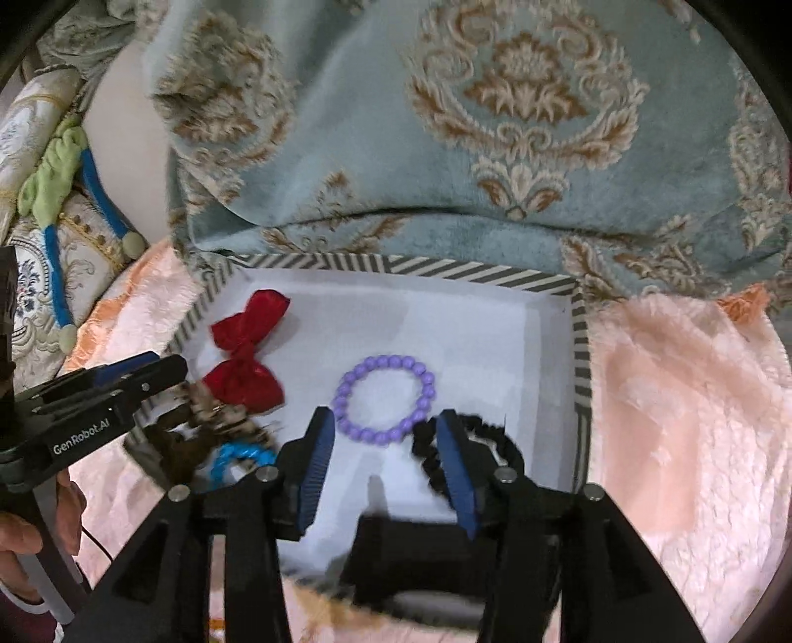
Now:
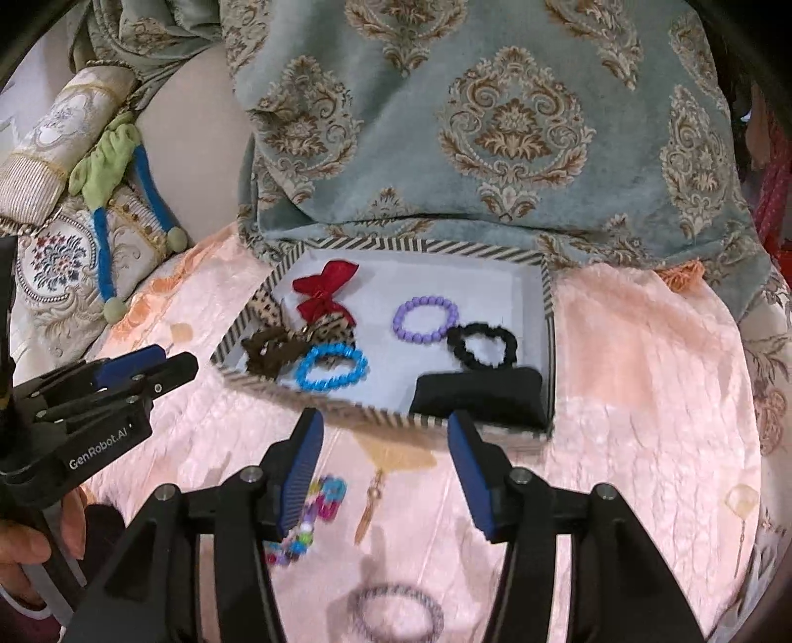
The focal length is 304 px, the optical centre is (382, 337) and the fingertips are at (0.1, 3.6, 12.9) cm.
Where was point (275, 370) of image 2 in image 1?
[184, 471]
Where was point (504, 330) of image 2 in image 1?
[503, 435]
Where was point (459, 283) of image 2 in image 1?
[440, 327]
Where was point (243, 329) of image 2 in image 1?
[151, 409]
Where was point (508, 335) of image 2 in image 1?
[508, 446]
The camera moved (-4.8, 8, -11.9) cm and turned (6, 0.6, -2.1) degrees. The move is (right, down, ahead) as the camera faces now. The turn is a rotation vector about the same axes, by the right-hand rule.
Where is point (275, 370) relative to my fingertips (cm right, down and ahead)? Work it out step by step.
Same point in image 1: (184, 471)
Lens distortion: too large to triangulate
Estimated depth ≈ 28.7 cm
Right of the camera ≈ -10.6 cm
Down from the camera ≈ 3.2 cm
Offset = (right, down, depth) − fingertips = (-10.6, 3.2, 28.7) − (0.1, 3.6, 12.9) = (-10.7, -0.4, 15.8) cm
Is that point where the fingertips would close? no
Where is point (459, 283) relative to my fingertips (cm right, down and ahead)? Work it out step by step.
Same point in image 1: (440, 327)
Lens distortion: small
Corrected for the turn = (440, 327) rotated by (-6, -0.6, 2.1) degrees = (437, 361)
Parallax in y = 361 − 283 = 78 px
Pixels from centre = 361 − 337 = 24 px
Depth = (focal length × move down − pixels from centre × move ahead) ÷ parallax = (304 × 8 − 24 × (-11.9)) ÷ 78 = (2432 − (-285.6)) ÷ 78 = 2717.6 ÷ 78 = 34.8 cm
Right of the camera ≈ 9.1 cm
Down from the camera ≈ -6.4 cm
Offset = (right, down, depth) − fingertips = (9.1, -6.4, 34.8) − (0.1, 3.6, 12.9) = (9.0, -10.0, 21.9) cm
Is that point where the fingertips would close? no
